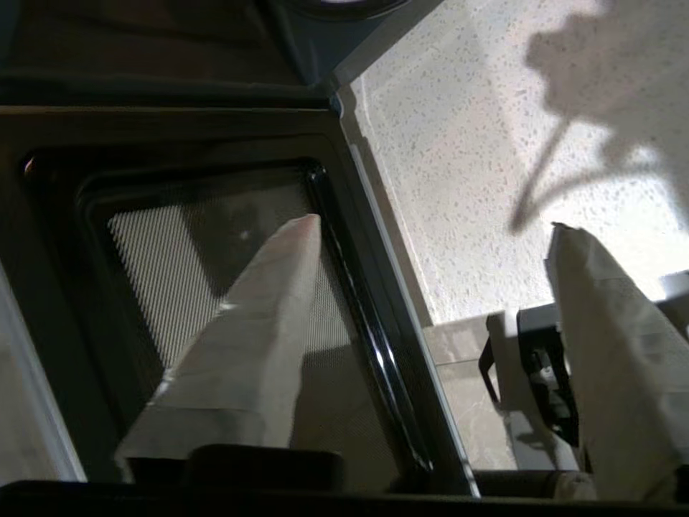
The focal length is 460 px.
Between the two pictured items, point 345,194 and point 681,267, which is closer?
point 681,267

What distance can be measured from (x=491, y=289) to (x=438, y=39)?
0.195m

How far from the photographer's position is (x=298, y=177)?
1.273 feet

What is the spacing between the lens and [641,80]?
10.11 inches

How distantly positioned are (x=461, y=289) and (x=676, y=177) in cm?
17.7

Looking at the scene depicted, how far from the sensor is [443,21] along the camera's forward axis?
33.1cm

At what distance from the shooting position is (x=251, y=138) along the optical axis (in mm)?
355

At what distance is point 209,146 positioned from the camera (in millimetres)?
333

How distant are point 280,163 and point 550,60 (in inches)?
8.27

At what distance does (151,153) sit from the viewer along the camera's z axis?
1.011 feet

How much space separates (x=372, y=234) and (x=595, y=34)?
0.738 ft

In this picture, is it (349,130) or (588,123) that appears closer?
(588,123)

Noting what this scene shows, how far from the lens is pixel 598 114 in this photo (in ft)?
0.912

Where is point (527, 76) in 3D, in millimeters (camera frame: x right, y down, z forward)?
(124, -124, 301)

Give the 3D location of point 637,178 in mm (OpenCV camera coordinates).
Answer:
(184, -51, 271)

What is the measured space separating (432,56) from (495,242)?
0.150m

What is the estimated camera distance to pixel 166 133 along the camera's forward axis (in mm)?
316

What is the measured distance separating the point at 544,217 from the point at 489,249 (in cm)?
5.2

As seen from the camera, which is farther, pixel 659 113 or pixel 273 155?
pixel 273 155

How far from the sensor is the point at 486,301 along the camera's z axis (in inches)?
14.49

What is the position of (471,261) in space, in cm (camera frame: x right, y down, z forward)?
(10.3, 0.2, 36.7)
